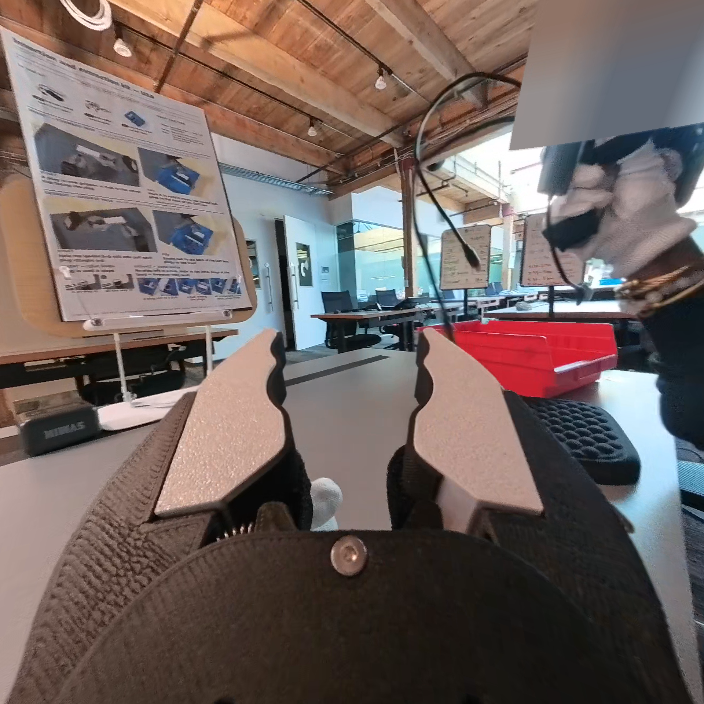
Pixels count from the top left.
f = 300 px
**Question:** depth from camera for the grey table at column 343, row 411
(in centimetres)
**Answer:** Looks like 46.4 cm.

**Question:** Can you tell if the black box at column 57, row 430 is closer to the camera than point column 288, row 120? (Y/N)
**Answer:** Y.

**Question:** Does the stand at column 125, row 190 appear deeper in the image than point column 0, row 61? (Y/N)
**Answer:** N.

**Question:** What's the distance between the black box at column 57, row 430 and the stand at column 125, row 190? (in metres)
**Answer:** That's roughly 0.392 m.

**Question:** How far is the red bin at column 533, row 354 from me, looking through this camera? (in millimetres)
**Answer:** Estimated at 446 mm.

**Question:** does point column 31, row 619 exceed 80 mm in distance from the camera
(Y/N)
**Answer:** Y.

